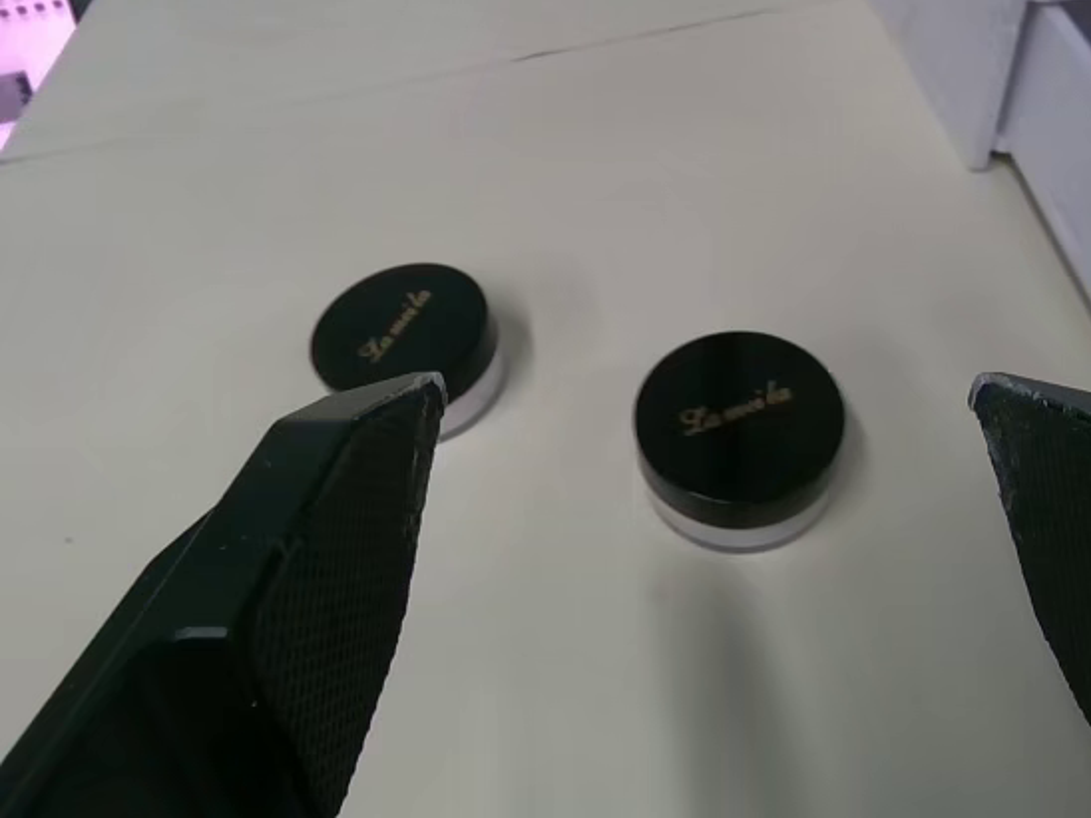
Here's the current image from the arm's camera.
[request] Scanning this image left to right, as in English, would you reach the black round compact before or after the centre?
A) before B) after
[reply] B) after
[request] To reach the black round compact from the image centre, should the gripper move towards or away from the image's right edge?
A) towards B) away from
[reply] A) towards
